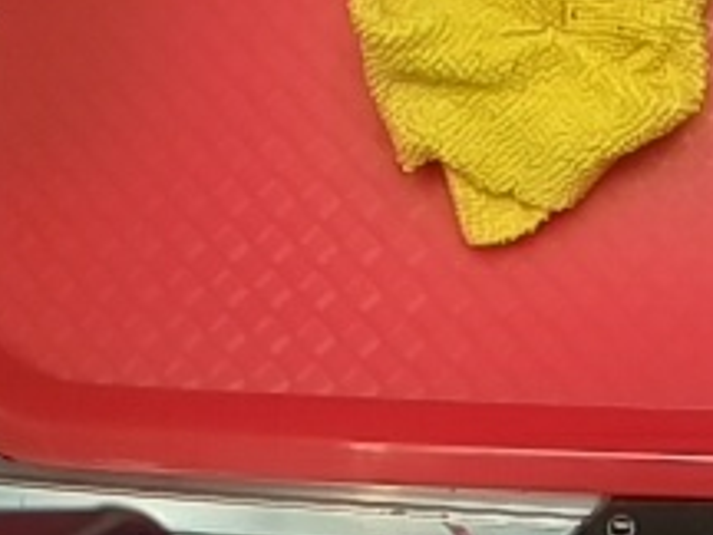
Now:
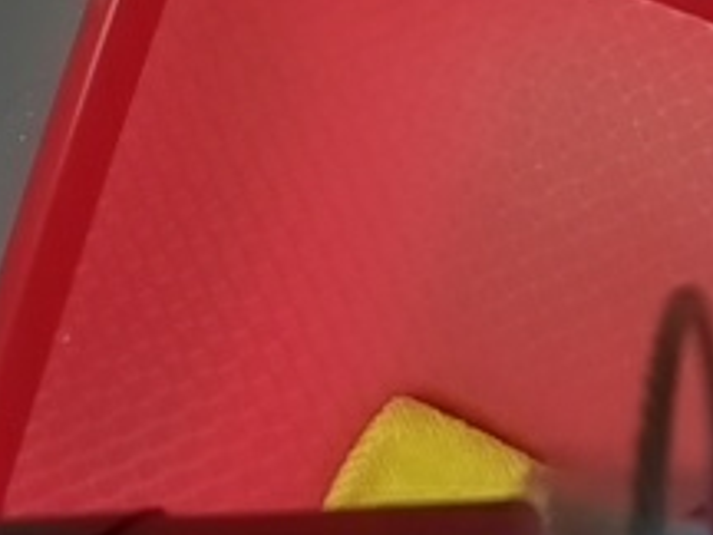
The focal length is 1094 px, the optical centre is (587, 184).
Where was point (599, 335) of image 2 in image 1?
out of view
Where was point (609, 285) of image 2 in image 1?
out of view
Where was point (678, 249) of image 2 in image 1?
out of view
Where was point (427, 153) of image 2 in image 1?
out of view
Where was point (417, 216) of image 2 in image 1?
out of view
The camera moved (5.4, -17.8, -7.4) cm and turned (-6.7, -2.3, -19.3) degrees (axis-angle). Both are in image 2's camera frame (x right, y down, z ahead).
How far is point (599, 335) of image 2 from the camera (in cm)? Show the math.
In image 1: out of view, so can't triangulate
Depth ~ 34.1 cm
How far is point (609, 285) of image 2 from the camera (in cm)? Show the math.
In image 1: out of view, so can't triangulate
Depth ~ 34.1 cm
